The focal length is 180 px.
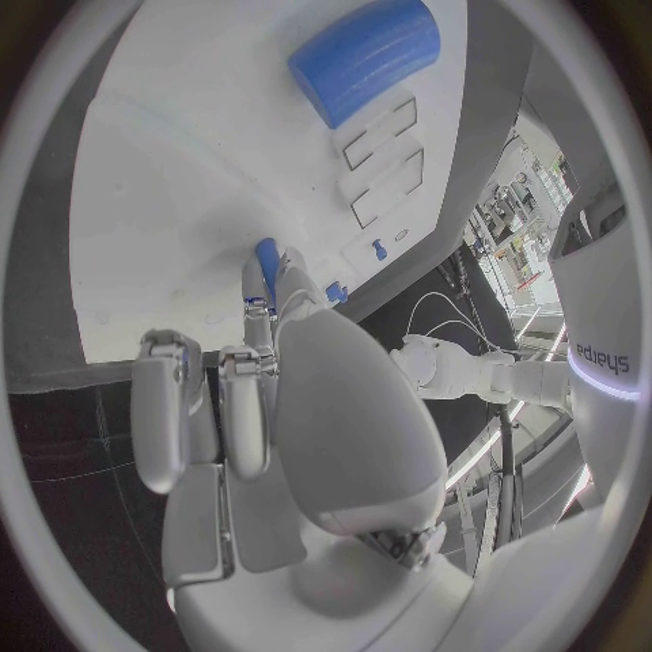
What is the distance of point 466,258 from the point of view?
1067mm

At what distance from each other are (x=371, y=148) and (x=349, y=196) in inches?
1.30

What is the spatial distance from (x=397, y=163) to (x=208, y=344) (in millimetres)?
287

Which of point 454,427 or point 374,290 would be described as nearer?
point 374,290

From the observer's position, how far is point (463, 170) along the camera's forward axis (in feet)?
0.562

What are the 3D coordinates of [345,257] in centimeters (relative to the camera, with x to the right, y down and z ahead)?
(3.3, -7.0, 22.8)

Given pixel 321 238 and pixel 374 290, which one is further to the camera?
pixel 374 290

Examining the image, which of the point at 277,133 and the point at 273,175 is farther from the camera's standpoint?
the point at 273,175

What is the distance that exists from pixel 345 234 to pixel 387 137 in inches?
3.81

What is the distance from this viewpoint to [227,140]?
0.066 meters

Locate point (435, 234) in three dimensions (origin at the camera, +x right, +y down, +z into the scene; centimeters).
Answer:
(24.6, -15.6, 32.8)

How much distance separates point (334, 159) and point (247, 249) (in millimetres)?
82

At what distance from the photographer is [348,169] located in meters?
0.120

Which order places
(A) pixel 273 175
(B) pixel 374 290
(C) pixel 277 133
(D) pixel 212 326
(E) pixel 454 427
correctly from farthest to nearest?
(E) pixel 454 427, (B) pixel 374 290, (D) pixel 212 326, (A) pixel 273 175, (C) pixel 277 133

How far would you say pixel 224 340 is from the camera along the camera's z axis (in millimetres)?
258

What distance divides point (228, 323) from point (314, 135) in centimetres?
20.1

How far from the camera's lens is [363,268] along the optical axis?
288 mm

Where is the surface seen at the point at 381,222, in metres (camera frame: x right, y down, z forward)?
(0.070, -0.094, 0.191)

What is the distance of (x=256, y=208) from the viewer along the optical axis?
0.107 meters

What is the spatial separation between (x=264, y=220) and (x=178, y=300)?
0.091 metres

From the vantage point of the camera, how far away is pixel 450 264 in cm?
71.6

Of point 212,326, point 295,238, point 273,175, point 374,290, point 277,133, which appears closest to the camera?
point 277,133

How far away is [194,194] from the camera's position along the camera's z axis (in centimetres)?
7.5
